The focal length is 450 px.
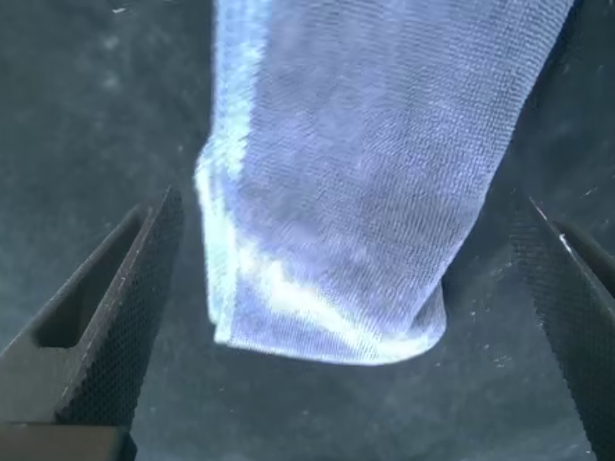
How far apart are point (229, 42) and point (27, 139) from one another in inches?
3.75

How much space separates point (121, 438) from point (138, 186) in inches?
4.72

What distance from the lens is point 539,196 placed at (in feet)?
0.512

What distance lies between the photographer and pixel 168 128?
0.156 meters

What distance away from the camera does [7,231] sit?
0.609 feet

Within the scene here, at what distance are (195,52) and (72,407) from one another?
11.1 centimetres

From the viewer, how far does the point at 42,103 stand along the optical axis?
156mm

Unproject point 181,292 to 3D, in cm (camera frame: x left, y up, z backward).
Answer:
(5.4, -2.6, -19.4)

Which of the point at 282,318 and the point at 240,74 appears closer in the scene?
the point at 240,74

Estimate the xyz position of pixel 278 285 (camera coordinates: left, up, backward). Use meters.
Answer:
(0.009, -0.018, -0.149)

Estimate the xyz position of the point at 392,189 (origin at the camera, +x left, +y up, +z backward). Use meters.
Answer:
(-0.023, 0.011, -0.123)

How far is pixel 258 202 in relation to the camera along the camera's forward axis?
13.1cm

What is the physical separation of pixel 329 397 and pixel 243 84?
6.37 inches

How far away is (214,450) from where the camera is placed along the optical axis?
0.253 m

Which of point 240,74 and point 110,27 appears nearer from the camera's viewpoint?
point 240,74

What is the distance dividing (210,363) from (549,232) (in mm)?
163

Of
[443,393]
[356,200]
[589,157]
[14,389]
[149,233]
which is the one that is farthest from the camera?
[443,393]

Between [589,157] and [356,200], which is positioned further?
[589,157]

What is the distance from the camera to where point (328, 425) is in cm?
23.3

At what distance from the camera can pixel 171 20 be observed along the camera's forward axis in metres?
0.139

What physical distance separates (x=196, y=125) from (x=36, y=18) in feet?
0.190

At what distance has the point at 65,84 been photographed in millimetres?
152

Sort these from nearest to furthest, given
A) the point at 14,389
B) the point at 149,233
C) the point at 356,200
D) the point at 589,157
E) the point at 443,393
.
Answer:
1. the point at 14,389
2. the point at 149,233
3. the point at 356,200
4. the point at 589,157
5. the point at 443,393
